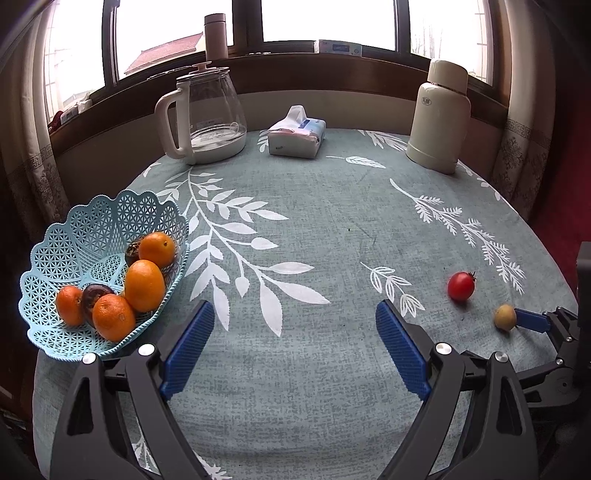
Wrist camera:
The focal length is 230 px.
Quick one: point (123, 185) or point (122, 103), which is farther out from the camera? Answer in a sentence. Point (123, 185) is further.
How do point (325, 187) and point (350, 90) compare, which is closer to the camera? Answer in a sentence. Point (325, 187) is nearer.
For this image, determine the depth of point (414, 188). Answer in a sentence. The depth is 32.0cm.
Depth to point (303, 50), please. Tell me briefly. Maybe 53.8cm.
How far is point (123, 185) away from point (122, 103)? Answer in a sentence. They're about 29.6cm apart.
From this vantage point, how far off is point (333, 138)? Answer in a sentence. It's roughly 48.1cm from the lens.
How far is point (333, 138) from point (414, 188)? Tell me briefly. Best guess: 24.5cm.
